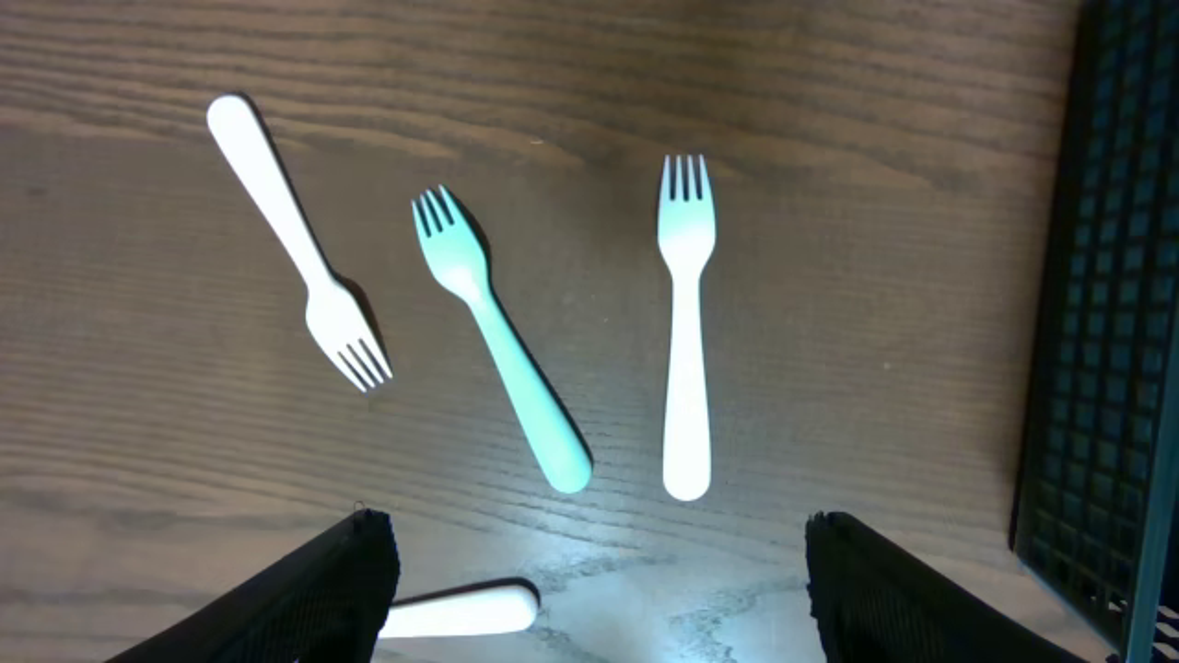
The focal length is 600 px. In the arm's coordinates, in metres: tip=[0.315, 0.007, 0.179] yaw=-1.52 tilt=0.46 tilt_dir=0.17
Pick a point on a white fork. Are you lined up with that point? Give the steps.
White fork: at (338, 323)
Spot straight below the gripper: (615, 402)
Error right in the picture ≈ -0.133 m
Error up in the picture ≈ 0.036 m
Picture right, in the arm's axes = (cos(yaw), sin(yaw)) = (cos(-1.52), sin(-1.52)) = (0.051, -0.999)
Picture up, in the arm's axes = (-sin(yaw), cos(yaw)) = (0.999, 0.051)
Move = error right * picture right + error up * picture up = -0.133 * (0.051, -0.999) + 0.036 * (0.999, 0.051) = (0.029, 0.135) m
Goal = tip + move = (0.315, 0.007) + (0.029, 0.135) = (0.344, 0.142) m
Distance to move = sqrt(0.029^2 + 0.135^2) = 0.138 m
Lined up (within 0.02 m)? 0.138 >= 0.02, so no
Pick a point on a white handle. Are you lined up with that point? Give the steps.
White handle: at (234, 122)
Spot straight below the gripper: (615, 402)
Error right in the picture ≈ -0.189 m
Error up in the picture ≈ 0.133 m
Picture right, in the arm's axes = (cos(yaw), sin(yaw)) = (cos(-1.52), sin(-1.52)) = (0.051, -0.999)
Picture up, in the arm's axes = (-sin(yaw), cos(yaw)) = (0.999, 0.051)
Move = error right * picture right + error up * picture up = -0.189 * (0.051, -0.999) + 0.133 * (0.999, 0.051) = (0.123, 0.196) m
Goal = tip + move = (0.315, 0.007) + (0.123, 0.196) = (0.438, 0.203) m
Distance to move = sqrt(0.123^2 + 0.196^2) = 0.231 m
Lined up (within 0.02 m)? 0.231 >= 0.02, so no
